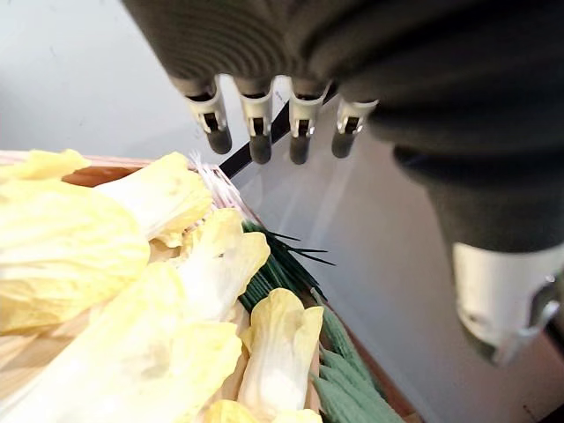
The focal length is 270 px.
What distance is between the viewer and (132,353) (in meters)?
0.175

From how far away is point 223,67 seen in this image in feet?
0.256

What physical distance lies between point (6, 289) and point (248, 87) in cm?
17.1

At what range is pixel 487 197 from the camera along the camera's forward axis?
0.062 meters

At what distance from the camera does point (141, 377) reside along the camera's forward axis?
172 mm

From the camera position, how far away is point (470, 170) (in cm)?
6.1

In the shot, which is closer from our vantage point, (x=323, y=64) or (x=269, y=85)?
(x=323, y=64)

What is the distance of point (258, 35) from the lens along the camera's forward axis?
0.206 ft

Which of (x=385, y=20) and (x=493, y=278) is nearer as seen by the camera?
(x=385, y=20)

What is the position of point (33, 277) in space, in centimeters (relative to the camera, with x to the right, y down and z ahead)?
(-14.9, 3.3, 15.5)

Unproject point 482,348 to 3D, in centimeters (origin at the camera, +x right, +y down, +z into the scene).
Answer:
(6.9, 4.6, 9.5)

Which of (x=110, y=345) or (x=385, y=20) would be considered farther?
(x=110, y=345)

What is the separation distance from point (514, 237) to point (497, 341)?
45 millimetres

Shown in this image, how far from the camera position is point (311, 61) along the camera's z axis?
63 millimetres

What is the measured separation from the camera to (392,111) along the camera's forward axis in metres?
0.063

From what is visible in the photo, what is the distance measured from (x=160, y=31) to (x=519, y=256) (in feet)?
0.354

